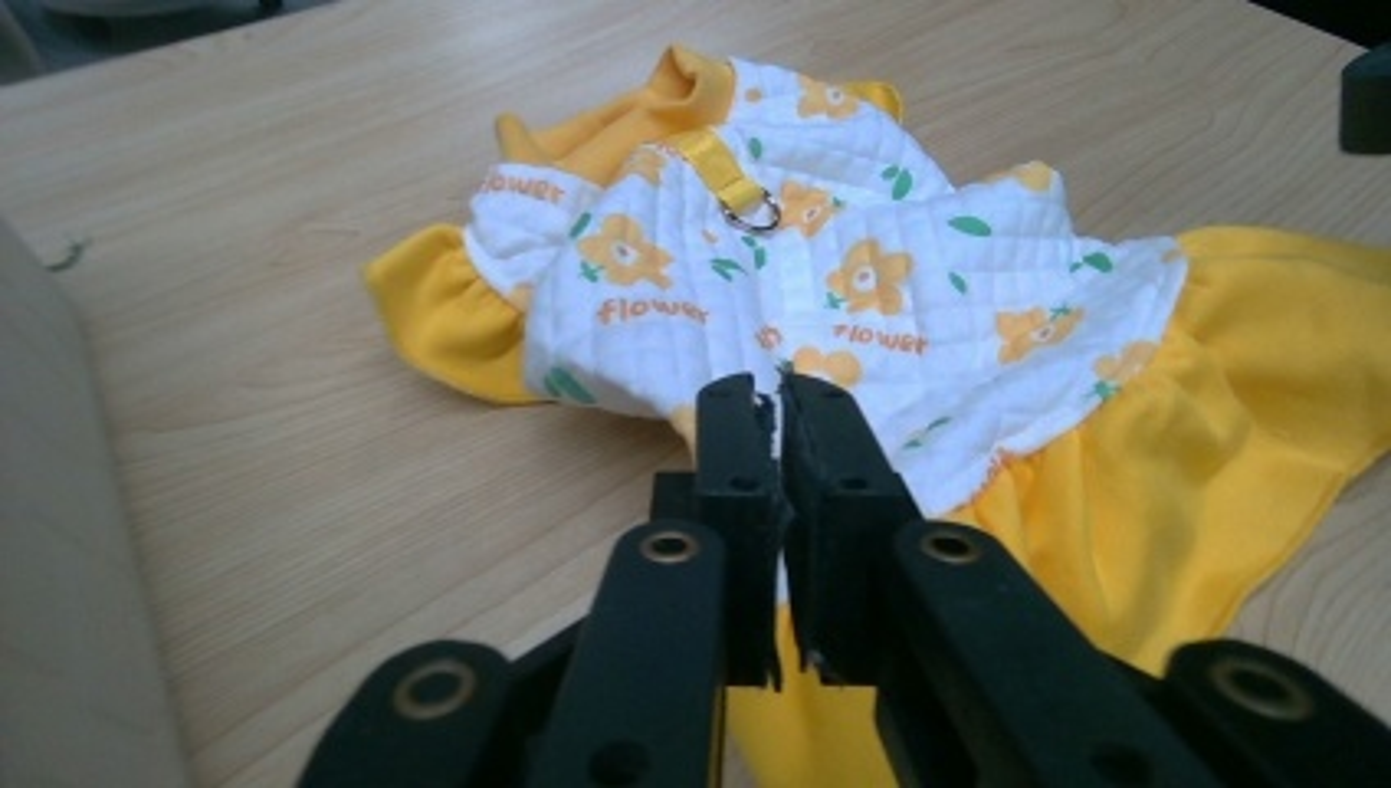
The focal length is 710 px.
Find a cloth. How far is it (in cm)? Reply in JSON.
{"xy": [1123, 395], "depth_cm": 18.7}
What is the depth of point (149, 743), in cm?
14.8
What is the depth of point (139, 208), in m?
0.28
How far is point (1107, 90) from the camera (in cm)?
34.0
